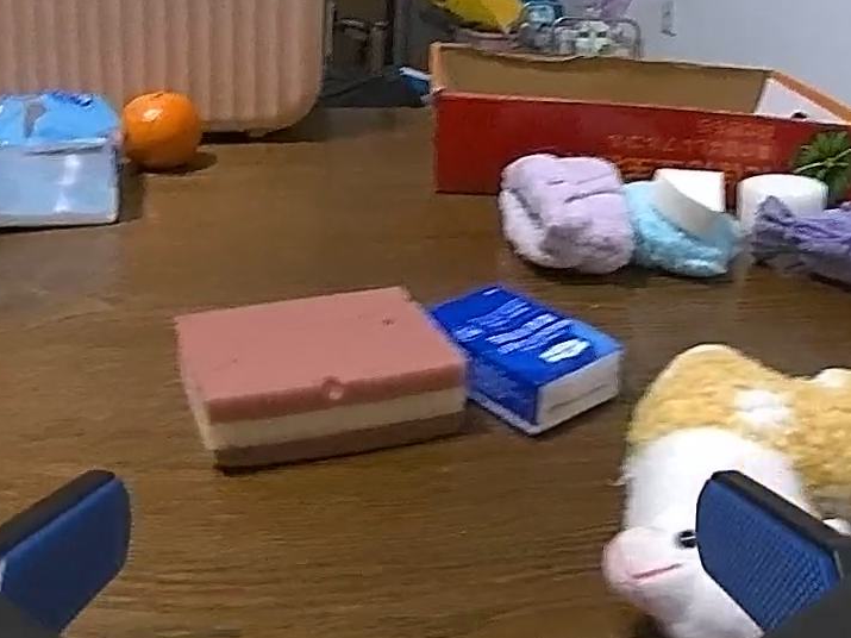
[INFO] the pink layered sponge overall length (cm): 10.1
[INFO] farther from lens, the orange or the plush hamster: orange
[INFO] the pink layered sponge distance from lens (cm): 30.7
